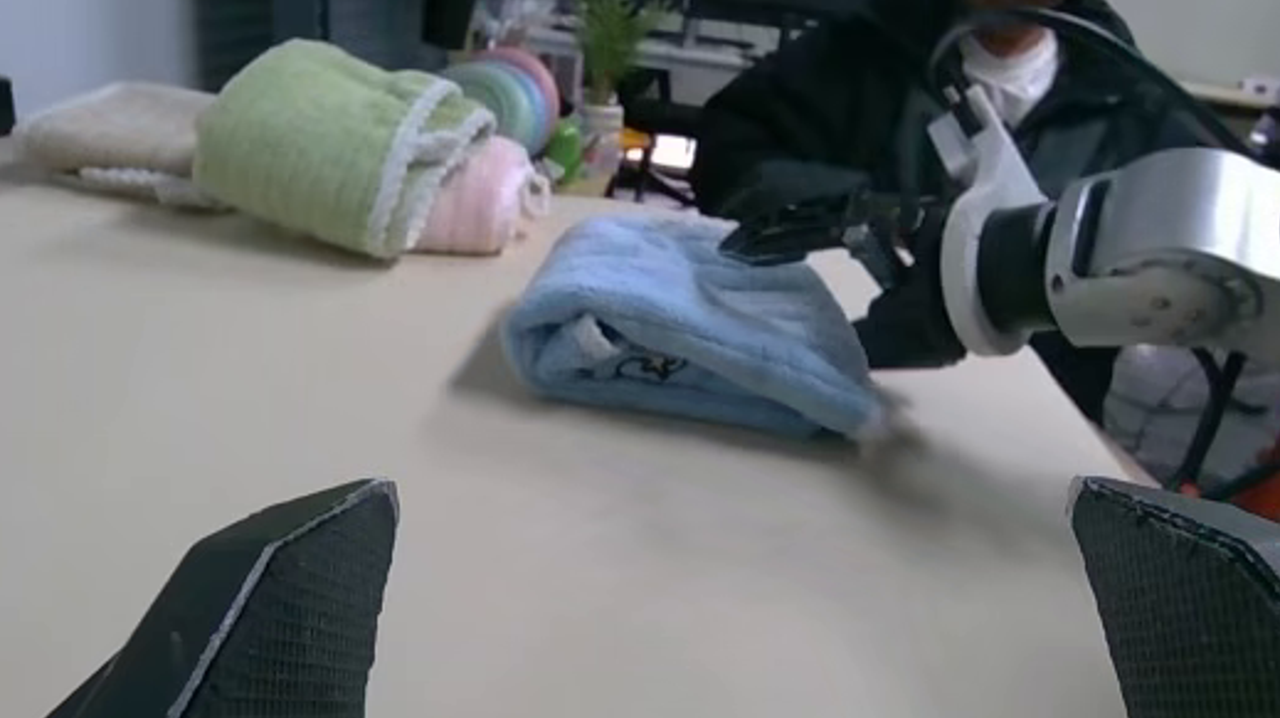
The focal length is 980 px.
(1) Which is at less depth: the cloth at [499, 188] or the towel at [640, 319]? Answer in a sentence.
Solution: Of the two, the cloth at [499, 188] and the towel at [640, 319], the one nearest the camera is the towel.
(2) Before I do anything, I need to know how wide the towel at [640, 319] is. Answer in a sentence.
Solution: The physical width of the towel at [640, 319] comes out to 13.7 centimetres.
